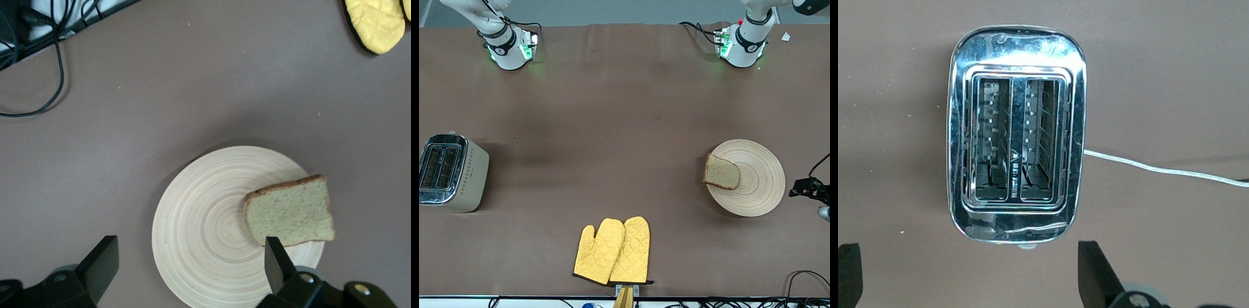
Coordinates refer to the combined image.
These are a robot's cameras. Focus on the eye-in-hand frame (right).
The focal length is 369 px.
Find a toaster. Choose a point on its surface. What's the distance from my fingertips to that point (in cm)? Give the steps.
Where the fingertips would meet: at (969, 248), depth ≈ 16.4 cm
Toaster: at (1015, 147), depth ≈ 42.3 cm
Forward = object depth - fingertip depth = 42.3 - 16.4 = 25.9 cm
Right of the fingertips ≈ 3.6 cm
Down from the fingertips ≈ -2.3 cm
Total distance = √(forward² + right² + down²) = √(25.9² + 3.6² + (-2.3)²) = 26.2 cm
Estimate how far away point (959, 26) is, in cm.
56.4
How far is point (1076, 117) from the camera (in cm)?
41.2
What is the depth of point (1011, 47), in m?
0.397
